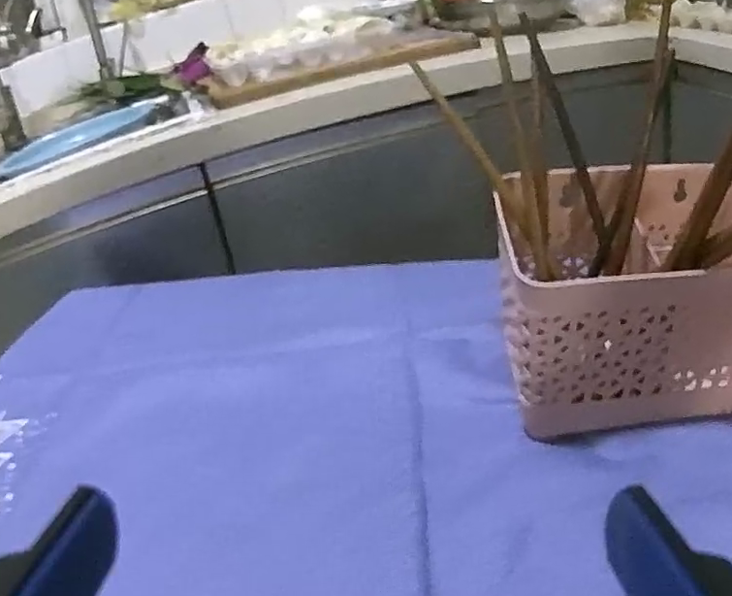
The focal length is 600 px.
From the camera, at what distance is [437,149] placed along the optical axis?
0.783 m

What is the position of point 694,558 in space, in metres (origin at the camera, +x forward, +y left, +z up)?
(0.077, -0.052, -0.040)

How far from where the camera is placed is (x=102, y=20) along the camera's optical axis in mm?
1000

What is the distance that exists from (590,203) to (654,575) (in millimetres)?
267

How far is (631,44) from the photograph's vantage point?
81.7 centimetres

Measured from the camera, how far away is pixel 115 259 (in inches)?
27.32

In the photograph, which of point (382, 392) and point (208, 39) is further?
point (208, 39)

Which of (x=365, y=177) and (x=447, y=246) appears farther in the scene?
(x=447, y=246)

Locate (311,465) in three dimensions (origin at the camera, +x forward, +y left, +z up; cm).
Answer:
(33.0, 3.1, -9.4)

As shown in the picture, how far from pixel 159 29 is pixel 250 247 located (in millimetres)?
603

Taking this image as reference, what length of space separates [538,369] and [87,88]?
3.307 feet

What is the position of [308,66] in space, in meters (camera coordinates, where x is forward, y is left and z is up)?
(0.779, 0.077, 0.318)

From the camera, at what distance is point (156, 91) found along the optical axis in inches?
38.20

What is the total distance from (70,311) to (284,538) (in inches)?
15.26

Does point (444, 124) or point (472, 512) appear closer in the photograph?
point (472, 512)

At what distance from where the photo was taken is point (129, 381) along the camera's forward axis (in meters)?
0.425

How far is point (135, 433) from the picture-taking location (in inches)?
14.73

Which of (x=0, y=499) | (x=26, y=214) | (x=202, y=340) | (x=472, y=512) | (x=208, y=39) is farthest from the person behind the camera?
(x=208, y=39)

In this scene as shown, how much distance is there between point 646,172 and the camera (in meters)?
0.324

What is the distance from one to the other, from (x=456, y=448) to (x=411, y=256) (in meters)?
0.531

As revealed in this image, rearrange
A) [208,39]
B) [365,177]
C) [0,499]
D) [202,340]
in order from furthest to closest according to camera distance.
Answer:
[208,39], [365,177], [202,340], [0,499]

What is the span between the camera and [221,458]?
34.2cm

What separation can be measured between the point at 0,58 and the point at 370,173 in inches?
31.71
